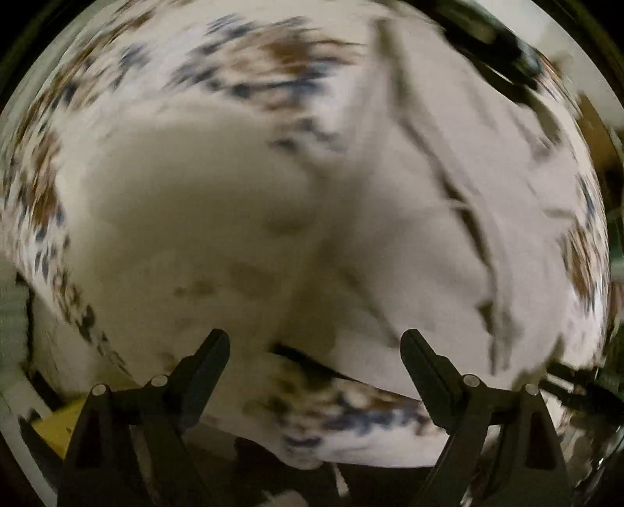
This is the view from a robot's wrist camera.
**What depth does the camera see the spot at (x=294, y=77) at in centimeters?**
15.6cm

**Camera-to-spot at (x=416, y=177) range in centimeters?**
15.6cm

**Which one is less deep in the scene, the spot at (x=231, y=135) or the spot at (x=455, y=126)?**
the spot at (x=231, y=135)

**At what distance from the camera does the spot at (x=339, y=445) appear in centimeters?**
16.3cm

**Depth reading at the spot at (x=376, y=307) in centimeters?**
15.3cm

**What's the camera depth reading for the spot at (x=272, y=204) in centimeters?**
15.0cm

